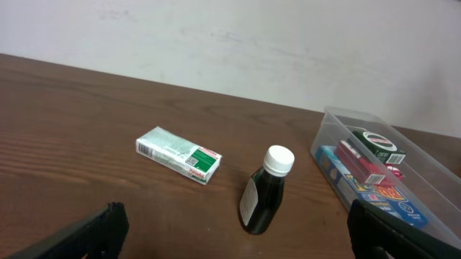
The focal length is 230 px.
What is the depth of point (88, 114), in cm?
41.5
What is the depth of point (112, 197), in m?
0.285
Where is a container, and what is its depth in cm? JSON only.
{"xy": [429, 185], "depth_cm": 35.8}
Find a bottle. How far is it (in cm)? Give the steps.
Location: (263, 194)
Edges: (247, 182), (282, 196)
Size in pixels = sqrt((282 - 247)^2 + (196 - 182)^2) = 38 px
Physical size ≈ 4.2 cm
Depth = focal length * physical size / size in pixels = 230 * 4.2 / 38 = 25.4 cm
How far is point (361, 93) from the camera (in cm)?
66.2
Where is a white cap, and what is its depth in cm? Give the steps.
Location: (279, 159)
Edges: (271, 174), (285, 148)
Size in pixels = sqrt((285 - 271)^2 + (174 - 148)^2) = 30 px
Physical size ≈ 3.2 cm
Depth = focal length * physical size / size in pixels = 230 * 3.2 / 30 = 24.5 cm
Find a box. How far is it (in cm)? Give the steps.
Location: (186, 157)
Edges: (143, 136), (214, 171)
Size in pixels = sqrt((214 - 143)^2 + (171 - 136)^2) = 79 px
Physical size ≈ 12.1 cm
Depth = focal length * physical size / size in pixels = 230 * 12.1 / 79 = 35.2 cm
